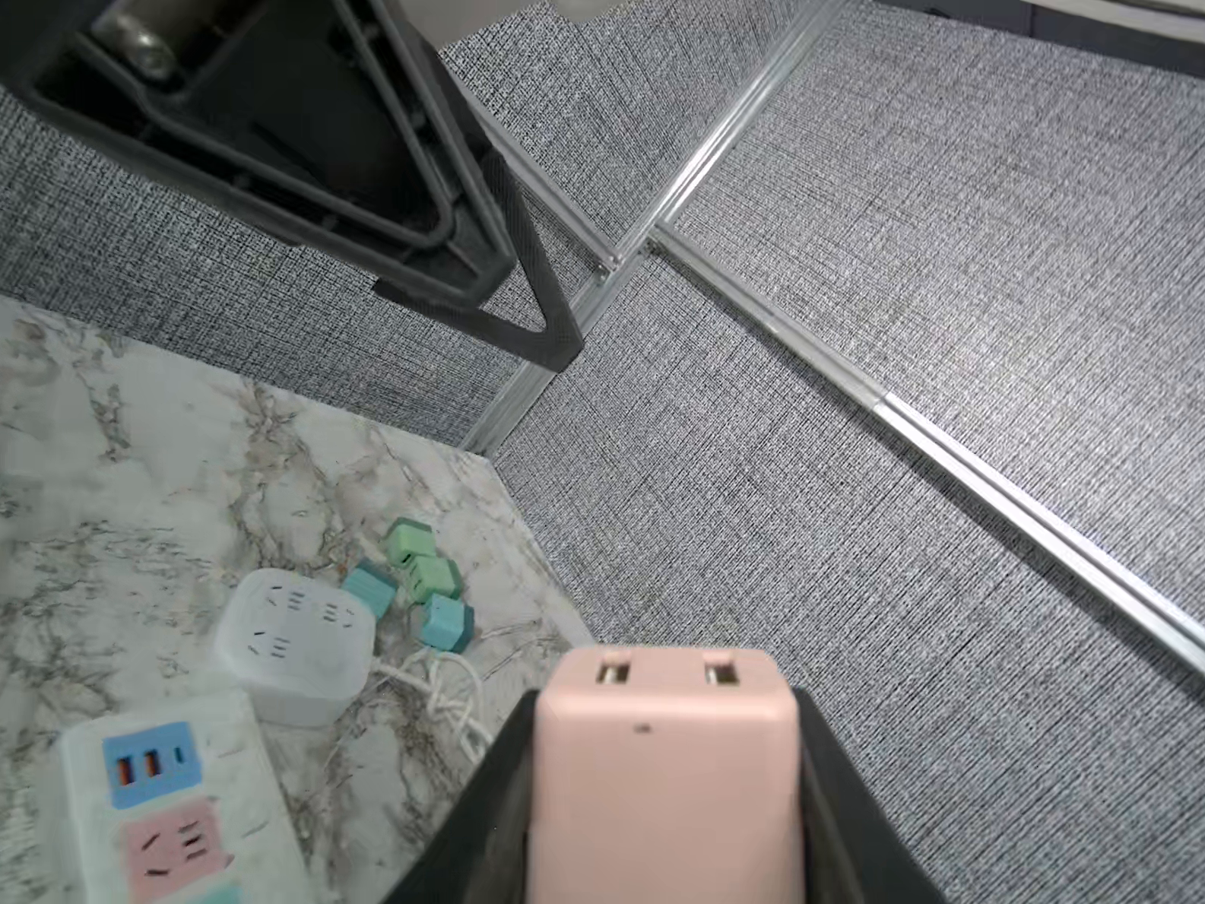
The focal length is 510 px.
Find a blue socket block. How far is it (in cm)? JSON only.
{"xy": [152, 762], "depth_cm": 26.0}
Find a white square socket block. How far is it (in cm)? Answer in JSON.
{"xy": [293, 635], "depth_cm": 36.5}
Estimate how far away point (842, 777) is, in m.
0.072
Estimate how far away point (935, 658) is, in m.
0.518
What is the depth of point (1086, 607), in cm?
47.2
